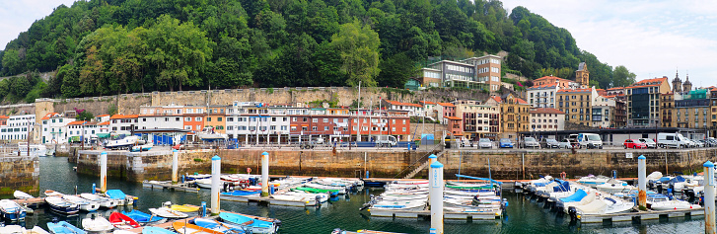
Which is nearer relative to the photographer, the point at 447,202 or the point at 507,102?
the point at 447,202

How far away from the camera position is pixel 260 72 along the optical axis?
74.2 m

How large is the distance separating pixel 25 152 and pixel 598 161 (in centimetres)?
4395

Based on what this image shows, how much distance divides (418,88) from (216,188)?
61164mm

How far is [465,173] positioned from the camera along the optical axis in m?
34.7

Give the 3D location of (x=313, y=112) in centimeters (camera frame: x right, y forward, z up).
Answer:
(-610, 6166, 66)

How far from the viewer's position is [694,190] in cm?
2928

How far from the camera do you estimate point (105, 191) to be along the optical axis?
27.6m

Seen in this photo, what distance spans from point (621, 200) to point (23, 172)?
34470mm

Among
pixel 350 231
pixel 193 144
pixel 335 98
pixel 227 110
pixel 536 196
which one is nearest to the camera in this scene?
pixel 350 231

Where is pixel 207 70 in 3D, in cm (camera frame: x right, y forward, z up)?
(-2425, 7375, 745)

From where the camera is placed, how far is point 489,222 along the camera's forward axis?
2306 centimetres

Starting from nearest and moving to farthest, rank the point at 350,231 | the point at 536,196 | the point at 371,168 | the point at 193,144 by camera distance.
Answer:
the point at 350,231 < the point at 536,196 < the point at 371,168 < the point at 193,144

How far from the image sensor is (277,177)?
115ft

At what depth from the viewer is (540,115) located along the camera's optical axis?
7956 cm

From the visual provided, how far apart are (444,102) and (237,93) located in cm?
3460

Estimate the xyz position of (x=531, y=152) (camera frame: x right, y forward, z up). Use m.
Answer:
(13.14, 34.94, -2.70)

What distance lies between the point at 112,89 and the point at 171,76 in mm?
11965

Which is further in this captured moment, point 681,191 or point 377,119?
point 377,119

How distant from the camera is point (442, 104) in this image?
7438cm

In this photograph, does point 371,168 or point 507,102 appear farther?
point 507,102

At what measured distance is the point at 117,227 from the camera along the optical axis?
1914 cm

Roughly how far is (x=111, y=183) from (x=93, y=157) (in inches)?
267
